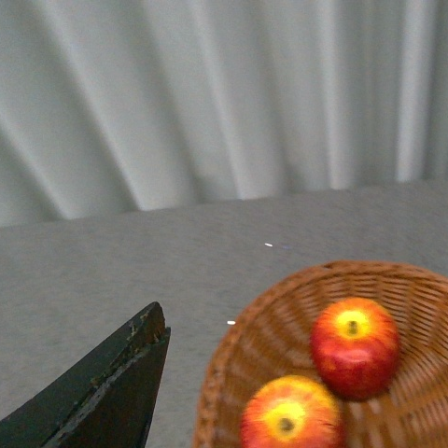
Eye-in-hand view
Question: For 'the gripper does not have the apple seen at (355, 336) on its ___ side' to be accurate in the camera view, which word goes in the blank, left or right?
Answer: left

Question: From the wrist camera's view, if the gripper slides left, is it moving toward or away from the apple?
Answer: away from

